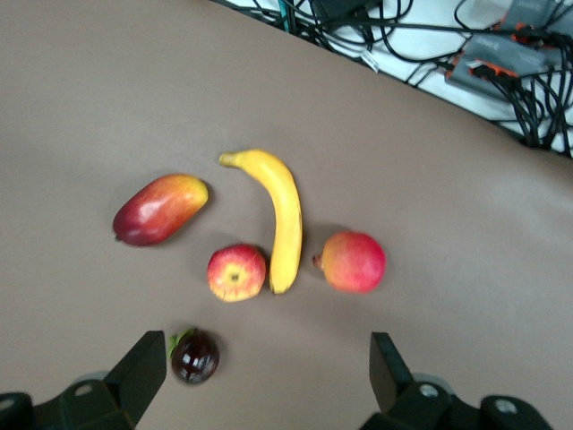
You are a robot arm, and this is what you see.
in-plane offset from the tool axis to the banana:
2.4 centimeters to the left; 10.4 centimeters up
end effector lateral offset to the apple near x=237, y=266:
4.9 centimeters to the left
gripper advance to level with the banana:
26.9 centimeters
